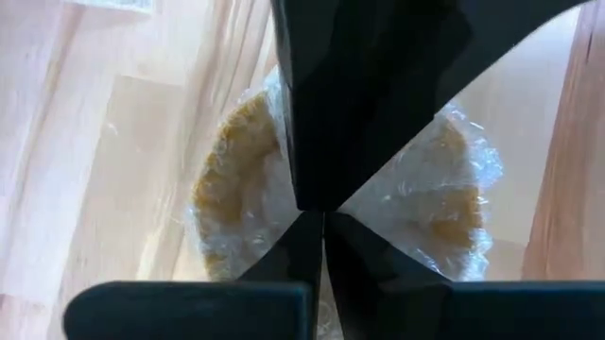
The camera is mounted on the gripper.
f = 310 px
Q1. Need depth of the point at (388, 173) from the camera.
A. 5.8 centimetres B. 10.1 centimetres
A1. B

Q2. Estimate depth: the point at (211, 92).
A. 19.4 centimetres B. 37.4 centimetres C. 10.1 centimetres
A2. A

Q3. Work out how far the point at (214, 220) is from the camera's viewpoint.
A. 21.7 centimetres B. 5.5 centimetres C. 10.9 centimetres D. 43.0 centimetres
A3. C

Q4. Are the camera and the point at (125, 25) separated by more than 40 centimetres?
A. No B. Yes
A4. A

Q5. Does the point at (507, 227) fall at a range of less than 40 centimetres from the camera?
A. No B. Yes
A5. B

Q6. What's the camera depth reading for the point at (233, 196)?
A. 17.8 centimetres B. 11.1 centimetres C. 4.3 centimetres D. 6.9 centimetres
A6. B

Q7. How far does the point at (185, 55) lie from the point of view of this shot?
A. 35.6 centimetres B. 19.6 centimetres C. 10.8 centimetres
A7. B

